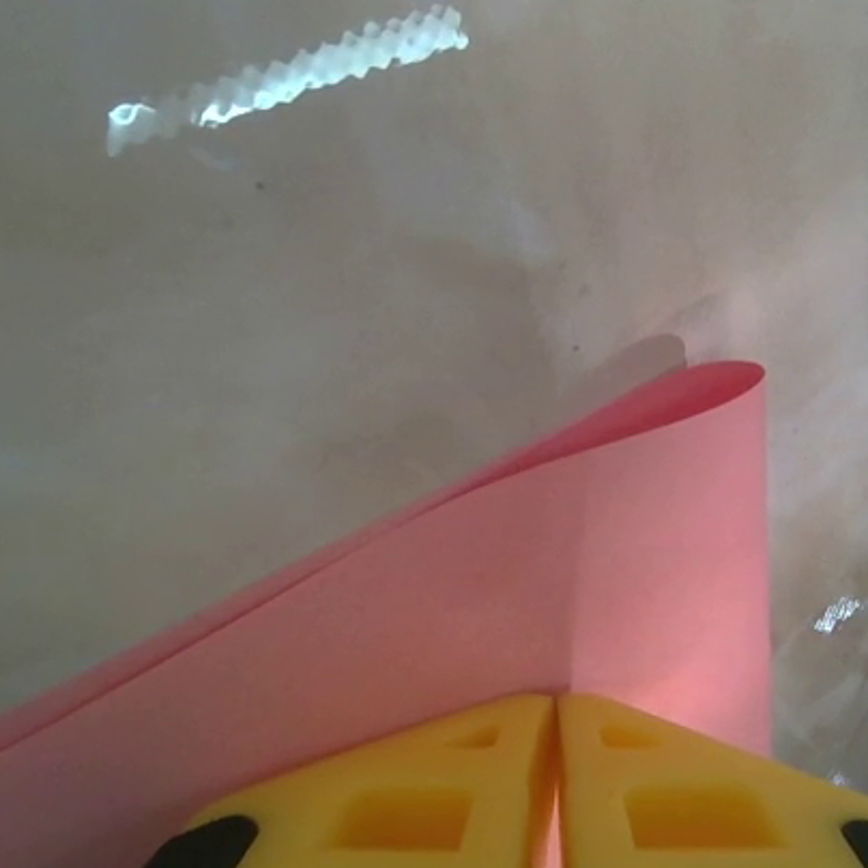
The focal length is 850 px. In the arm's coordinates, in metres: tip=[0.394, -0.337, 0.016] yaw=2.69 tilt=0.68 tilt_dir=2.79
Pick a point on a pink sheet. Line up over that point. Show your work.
Pink sheet: pixel (600, 566)
Going straight down, the gripper lands at: (547, 732)
Gap right in the image ≈ 0.004 m
Gap up in the image ≈ 0.021 m
Image right, in the arm's axes = (cos(yaw), sin(yaw)) = (cos(2.69), sin(2.69)) = (-0.900, 0.436)
Image up, in the arm's axes = (-sin(yaw), cos(yaw)) = (-0.436, -0.900)
Move = gap right × image right + gap up × image up = 0.004 × (-0.900, 0.436) + 0.021 × (-0.436, -0.900) = (-0.013, -0.017) m
Goal = tip + move = (0.394, -0.337) + (-0.013, -0.017) = (0.381, -0.354) m
Length of the move = √((-0.013)² + (-0.017)²) = 0.021 m
Lined up to begin with (within 0.02 m)? 0.021 ≥ 0.02, so no
